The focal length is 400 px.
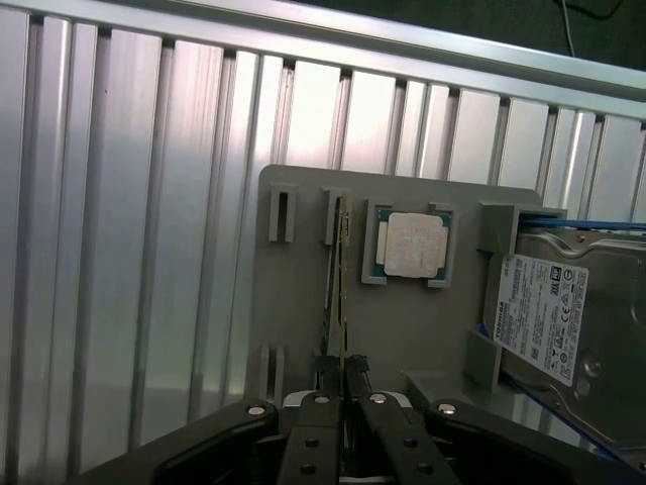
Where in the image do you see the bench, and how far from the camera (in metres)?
[131, 253], 0.267 metres

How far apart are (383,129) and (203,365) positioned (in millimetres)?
209

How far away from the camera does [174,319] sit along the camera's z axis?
275mm

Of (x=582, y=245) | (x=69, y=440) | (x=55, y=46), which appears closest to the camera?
(x=582, y=245)

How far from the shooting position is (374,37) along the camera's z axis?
27.3 centimetres

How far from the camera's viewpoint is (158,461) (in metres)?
0.079

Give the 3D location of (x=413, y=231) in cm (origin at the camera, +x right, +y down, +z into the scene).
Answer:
(6.2, -1.1, 26.8)

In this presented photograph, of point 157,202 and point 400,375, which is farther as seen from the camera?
point 400,375

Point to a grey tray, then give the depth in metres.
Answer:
[304,323], 0.277 metres

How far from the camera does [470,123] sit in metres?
0.288

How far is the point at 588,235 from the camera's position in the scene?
7.95 inches

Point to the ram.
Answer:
(341, 284)

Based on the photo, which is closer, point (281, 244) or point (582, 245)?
point (582, 245)

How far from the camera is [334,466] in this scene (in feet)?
0.251

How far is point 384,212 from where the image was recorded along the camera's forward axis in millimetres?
267

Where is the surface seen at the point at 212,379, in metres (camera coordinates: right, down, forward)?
(-0.078, 0.094, 0.282)

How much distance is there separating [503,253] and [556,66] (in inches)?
5.95

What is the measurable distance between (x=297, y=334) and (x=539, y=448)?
204 mm

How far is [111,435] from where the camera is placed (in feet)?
0.906

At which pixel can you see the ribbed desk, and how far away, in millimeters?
[151, 253], 269 millimeters

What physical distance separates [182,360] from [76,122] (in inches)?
6.81
